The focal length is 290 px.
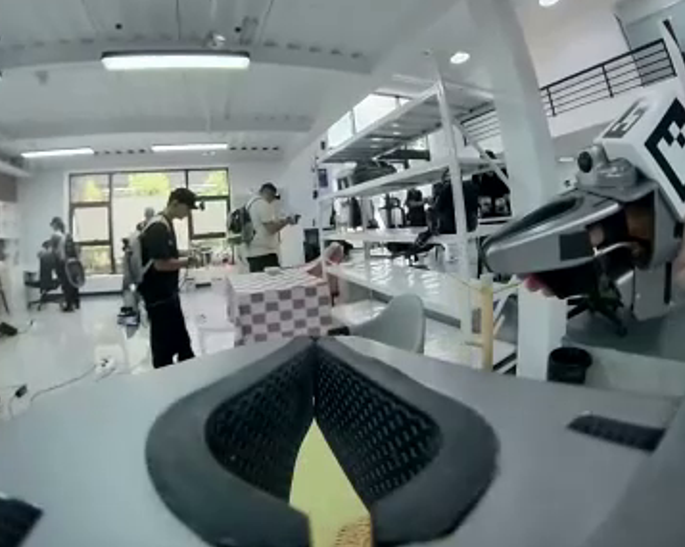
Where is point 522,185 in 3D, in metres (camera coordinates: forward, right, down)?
(1.584, 1.112, -0.479)

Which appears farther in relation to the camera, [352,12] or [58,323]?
[58,323]

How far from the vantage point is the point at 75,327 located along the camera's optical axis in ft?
10.306

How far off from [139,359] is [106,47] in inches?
117.86

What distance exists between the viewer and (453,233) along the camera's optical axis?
1.634 meters

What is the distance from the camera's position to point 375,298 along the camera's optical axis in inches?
154.76

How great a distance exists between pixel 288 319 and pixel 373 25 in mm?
2662

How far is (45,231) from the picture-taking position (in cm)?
390.2

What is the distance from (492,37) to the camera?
138.9cm

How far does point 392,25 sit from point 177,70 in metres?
2.323

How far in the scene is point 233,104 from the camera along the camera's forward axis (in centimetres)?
340.0

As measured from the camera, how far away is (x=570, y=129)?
5.930m

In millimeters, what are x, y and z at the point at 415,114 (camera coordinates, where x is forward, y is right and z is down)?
(1863, 558, -1122)

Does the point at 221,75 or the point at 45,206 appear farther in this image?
the point at 45,206

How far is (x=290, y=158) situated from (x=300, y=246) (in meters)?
1.830

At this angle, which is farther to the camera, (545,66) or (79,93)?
(545,66)

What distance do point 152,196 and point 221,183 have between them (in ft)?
4.521

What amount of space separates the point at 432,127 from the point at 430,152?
6136 millimetres

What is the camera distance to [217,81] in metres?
2.685

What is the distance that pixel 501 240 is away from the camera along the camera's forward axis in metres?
0.216

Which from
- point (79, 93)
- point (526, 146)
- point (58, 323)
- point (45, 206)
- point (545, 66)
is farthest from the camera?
point (545, 66)

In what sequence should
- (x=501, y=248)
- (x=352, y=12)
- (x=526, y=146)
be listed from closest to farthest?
(x=501, y=248) < (x=526, y=146) < (x=352, y=12)

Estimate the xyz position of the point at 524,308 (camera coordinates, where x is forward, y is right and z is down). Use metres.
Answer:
(1.755, 1.144, 0.262)
